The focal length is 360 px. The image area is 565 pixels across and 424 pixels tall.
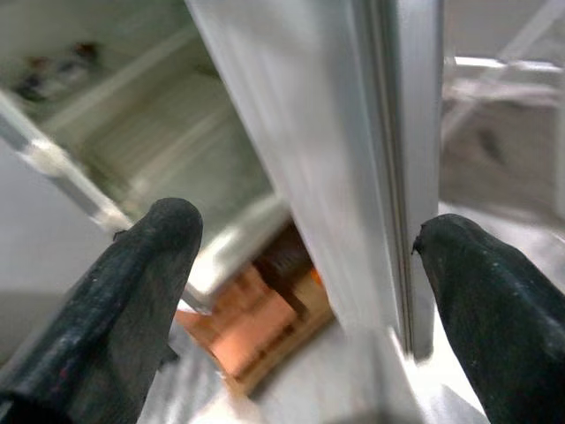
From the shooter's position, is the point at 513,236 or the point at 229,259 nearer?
the point at 229,259

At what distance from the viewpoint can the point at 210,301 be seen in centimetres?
70.8

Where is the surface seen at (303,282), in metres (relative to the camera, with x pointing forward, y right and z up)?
(0.951, 0.058, -0.195)

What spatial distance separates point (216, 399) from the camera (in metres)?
0.860

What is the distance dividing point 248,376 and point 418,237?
0.829 meters

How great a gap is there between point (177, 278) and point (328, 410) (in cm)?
82.1

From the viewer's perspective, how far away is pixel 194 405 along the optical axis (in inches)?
34.14

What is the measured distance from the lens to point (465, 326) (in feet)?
0.254

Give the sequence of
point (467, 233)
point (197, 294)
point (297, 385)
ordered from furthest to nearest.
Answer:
point (297, 385), point (197, 294), point (467, 233)

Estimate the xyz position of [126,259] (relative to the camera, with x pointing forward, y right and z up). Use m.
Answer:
(0.069, -0.030, -0.010)

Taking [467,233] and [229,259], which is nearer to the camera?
[467,233]

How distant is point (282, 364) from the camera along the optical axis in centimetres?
86.2

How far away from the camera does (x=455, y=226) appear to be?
89 mm

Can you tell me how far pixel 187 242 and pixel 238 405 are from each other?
875 millimetres

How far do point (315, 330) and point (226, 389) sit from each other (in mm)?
259

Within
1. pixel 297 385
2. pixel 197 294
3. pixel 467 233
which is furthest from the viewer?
pixel 297 385

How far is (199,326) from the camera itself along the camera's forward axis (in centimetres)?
83.0

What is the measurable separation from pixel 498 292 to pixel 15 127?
1.639 feet

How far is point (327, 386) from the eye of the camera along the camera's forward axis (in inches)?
31.60

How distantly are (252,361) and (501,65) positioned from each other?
0.832 metres

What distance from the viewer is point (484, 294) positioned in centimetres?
7.3

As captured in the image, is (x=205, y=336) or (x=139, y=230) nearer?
(x=139, y=230)

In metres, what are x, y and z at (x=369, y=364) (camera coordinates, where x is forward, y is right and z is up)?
(0.801, 0.198, -0.349)
